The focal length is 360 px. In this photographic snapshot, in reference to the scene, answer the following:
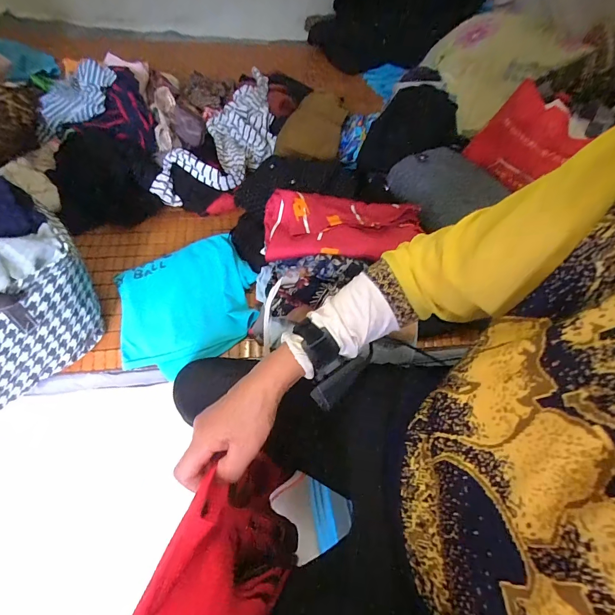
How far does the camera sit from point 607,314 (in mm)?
206

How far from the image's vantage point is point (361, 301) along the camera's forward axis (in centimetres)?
39.5

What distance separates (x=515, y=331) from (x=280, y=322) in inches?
14.94

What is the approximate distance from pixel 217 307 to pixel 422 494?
0.459 meters

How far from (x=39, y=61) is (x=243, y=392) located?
51.94 inches

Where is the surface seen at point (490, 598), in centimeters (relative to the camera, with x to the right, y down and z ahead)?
(12.0, 19.1, 23.4)

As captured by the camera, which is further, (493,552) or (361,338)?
(361,338)

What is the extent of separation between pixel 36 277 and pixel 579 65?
1.464 m

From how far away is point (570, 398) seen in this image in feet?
0.699

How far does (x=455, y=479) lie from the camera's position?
282 millimetres

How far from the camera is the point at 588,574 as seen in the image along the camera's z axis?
7.26 inches

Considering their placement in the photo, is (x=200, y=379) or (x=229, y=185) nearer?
(x=200, y=379)

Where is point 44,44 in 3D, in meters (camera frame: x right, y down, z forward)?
(-1.009, -1.008, 1.372)

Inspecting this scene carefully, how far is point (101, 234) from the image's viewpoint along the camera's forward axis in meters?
0.789

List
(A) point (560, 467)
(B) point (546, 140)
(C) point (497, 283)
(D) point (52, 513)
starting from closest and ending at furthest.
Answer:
1. (A) point (560, 467)
2. (C) point (497, 283)
3. (B) point (546, 140)
4. (D) point (52, 513)

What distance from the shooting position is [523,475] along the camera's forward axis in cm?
23.6

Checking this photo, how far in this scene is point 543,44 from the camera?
96.4 centimetres

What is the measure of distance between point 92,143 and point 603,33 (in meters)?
1.396

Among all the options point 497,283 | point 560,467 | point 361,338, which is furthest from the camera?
point 361,338

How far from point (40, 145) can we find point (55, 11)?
2.866ft

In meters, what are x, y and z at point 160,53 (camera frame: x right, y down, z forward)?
(-0.577, -1.000, 1.405)

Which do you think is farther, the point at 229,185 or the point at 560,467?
the point at 229,185

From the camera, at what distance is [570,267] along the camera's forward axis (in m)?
0.233
